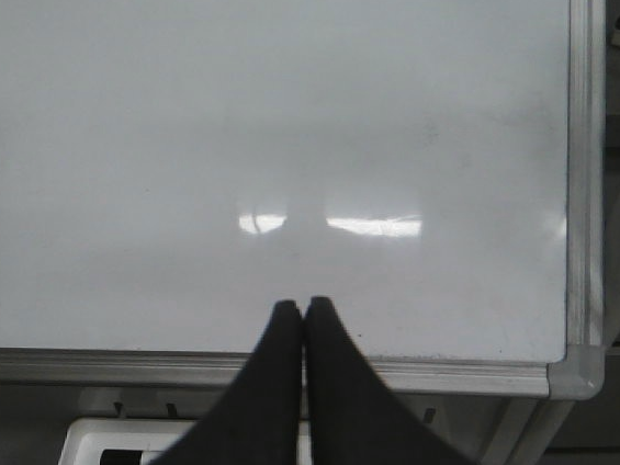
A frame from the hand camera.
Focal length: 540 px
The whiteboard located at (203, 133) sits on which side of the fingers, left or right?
The whiteboard located at (203, 133)? left.
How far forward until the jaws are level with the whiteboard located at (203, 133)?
I'd say 7.9 in.
